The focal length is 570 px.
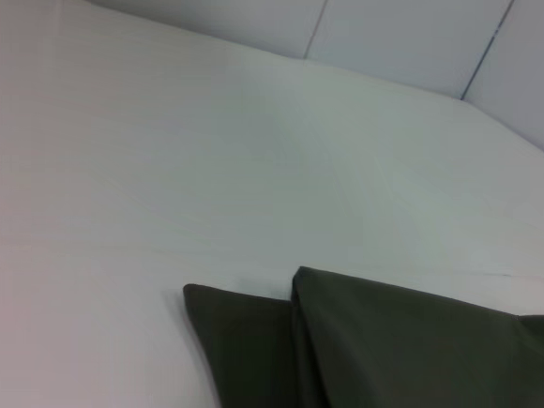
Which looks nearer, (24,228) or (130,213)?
(24,228)

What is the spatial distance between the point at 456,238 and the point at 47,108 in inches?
14.92

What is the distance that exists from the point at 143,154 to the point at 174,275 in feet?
0.510

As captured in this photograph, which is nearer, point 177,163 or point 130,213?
point 130,213

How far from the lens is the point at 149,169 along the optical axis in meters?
0.440

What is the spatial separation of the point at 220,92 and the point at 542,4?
2.332ft

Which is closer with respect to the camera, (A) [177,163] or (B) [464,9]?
(A) [177,163]

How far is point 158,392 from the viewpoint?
10.12 inches

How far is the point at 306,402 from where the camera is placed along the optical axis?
264 mm

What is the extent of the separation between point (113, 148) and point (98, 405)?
0.822ft

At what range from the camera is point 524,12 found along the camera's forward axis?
1.085 metres

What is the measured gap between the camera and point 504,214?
2.135 ft

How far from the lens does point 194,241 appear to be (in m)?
0.374

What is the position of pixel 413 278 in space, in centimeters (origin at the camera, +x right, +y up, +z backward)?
(10.8, -5.7, -43.8)

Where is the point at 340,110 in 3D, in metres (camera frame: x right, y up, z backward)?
(0.093, 0.129, -0.787)

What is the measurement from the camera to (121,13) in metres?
0.818

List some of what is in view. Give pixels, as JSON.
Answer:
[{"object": "shirt", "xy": [393, 351]}]

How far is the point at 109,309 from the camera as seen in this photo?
0.291m
